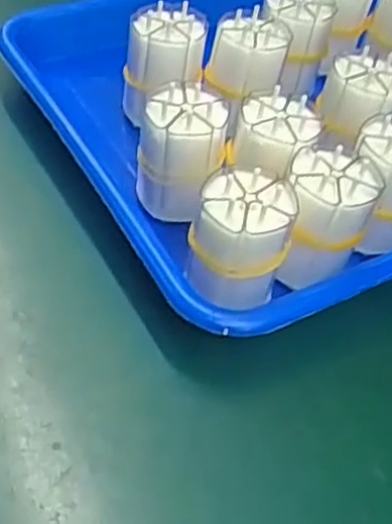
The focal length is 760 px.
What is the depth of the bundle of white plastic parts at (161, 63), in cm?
39.7
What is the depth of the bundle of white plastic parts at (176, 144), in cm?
35.4
